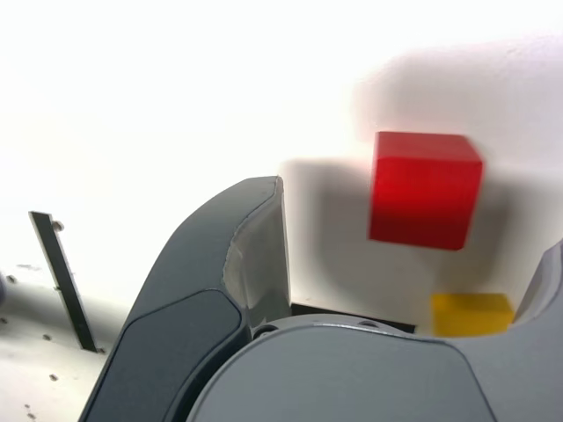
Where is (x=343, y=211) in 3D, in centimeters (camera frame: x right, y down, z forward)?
(3.6, 0.0, 19.3)

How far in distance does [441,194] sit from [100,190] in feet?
0.690

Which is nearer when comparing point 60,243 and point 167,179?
point 167,179

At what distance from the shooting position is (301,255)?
8.41 inches

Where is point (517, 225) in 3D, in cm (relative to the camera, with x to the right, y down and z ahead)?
(12.0, 0.7, 17.1)

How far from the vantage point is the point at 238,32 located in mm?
165

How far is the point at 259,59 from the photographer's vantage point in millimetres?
168

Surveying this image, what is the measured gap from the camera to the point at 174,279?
0.259 feet

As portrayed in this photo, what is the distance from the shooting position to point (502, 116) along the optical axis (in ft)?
0.499

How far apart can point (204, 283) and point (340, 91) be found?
124 millimetres

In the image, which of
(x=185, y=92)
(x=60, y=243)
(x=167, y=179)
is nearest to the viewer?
(x=185, y=92)

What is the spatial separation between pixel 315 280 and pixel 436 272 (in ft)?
0.235

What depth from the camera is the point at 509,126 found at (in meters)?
0.153

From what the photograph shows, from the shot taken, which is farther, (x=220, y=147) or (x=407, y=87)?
(x=220, y=147)

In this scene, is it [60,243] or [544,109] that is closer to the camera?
[544,109]

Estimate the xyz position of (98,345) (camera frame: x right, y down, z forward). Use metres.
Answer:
(-0.168, 0.126, 0.318)

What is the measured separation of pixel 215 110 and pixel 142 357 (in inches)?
5.81

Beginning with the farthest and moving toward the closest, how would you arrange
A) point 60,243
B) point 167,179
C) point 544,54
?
point 60,243
point 167,179
point 544,54

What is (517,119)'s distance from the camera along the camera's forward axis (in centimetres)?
15.1

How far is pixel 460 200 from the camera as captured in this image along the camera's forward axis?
0.135 metres

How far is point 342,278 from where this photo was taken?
0.700 ft

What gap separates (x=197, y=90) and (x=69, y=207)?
14.0 centimetres

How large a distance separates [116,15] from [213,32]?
2.16 inches
